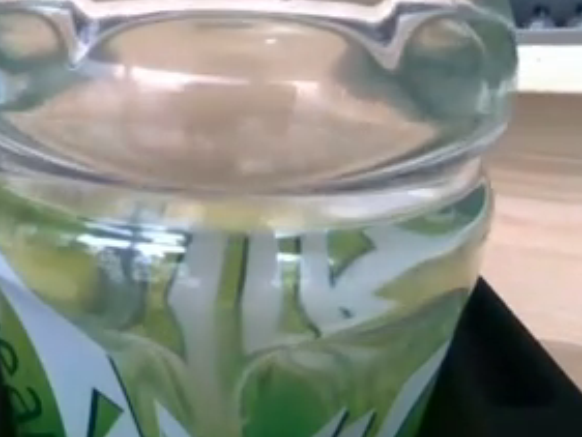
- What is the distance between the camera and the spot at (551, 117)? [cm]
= 41.9
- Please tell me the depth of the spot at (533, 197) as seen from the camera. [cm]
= 43.4
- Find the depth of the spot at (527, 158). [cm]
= 43.0
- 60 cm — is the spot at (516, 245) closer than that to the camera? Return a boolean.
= True
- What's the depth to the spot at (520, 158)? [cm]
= 43.1
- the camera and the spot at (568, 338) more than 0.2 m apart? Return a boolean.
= True
